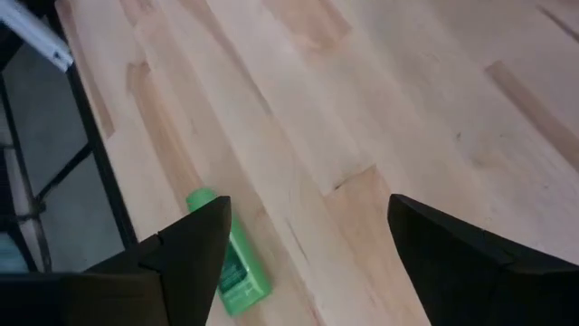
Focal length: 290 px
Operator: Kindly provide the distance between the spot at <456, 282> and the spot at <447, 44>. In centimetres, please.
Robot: About 17.4 cm.
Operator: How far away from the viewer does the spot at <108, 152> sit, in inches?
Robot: About 12.7 in.
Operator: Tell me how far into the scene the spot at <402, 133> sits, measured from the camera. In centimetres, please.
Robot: About 19.9 cm.
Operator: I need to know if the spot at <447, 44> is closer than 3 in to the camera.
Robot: No.
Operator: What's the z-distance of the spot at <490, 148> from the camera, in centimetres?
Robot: About 17.7 cm.
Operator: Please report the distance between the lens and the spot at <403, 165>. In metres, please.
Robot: About 0.197 m.
